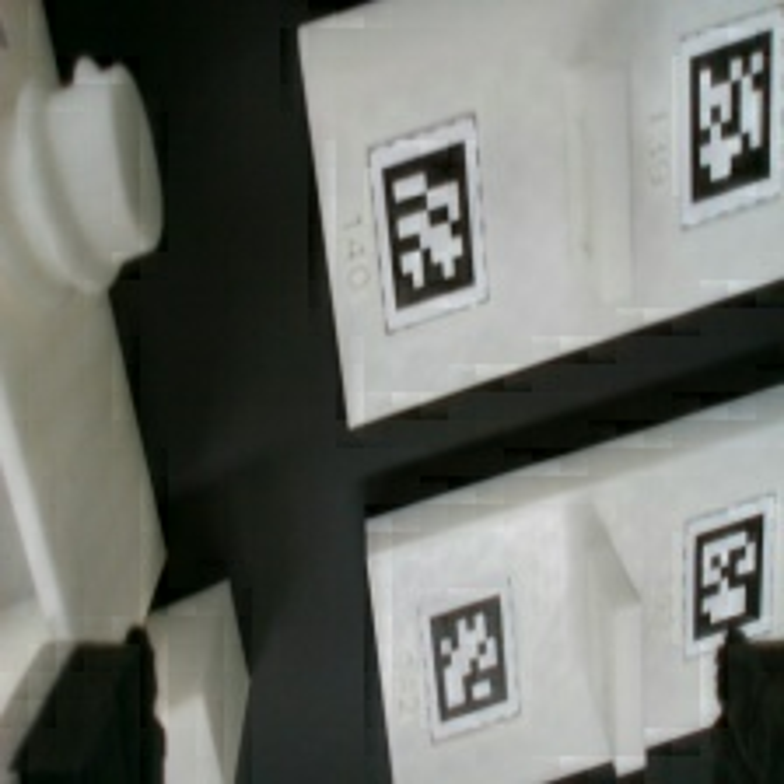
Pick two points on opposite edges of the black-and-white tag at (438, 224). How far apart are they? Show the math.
Physical size ≈ 2.6 cm
Edge pixels: (374, 228), (482, 222)
Apparent size = √((482 − 374)² + (228 − 222)²) = 108 px
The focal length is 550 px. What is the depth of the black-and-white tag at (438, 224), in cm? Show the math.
Depth = focal length × physical size ÷ apparent size = 550 × 2.6 ÷ 108 = 13.2 cm
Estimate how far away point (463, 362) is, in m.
0.139
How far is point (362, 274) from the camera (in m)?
0.134
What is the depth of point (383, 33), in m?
0.126
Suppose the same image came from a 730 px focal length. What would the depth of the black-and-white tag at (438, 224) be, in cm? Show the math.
Depth = focal length × physical size ÷ apparent size = 730 × 2.6 ÷ 108 = 17.6 cm
